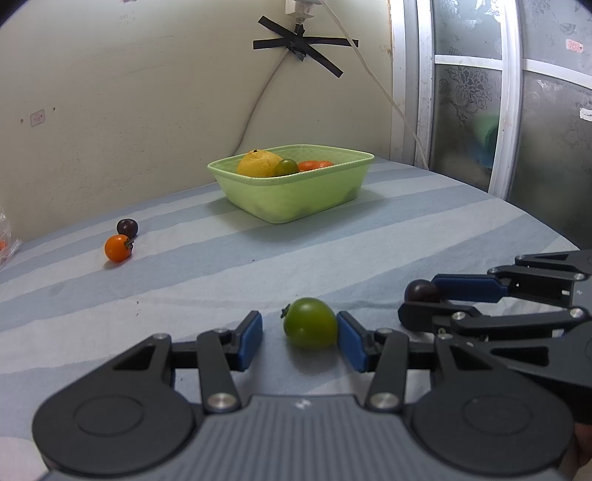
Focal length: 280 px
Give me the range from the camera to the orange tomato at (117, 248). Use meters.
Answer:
It's roughly 0.228m from the lens.
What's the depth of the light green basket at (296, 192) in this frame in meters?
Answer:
That's 0.263m.
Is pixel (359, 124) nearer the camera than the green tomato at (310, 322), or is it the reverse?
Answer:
That would be the green tomato at (310, 322).
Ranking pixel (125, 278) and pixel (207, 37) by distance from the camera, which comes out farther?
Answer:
Pixel (207, 37), by depth.
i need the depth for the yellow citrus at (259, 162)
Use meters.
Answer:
It's 0.312m away.
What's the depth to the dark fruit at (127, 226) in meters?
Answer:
It's about 0.269m away.
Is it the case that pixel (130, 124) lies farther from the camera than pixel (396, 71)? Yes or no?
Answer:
no
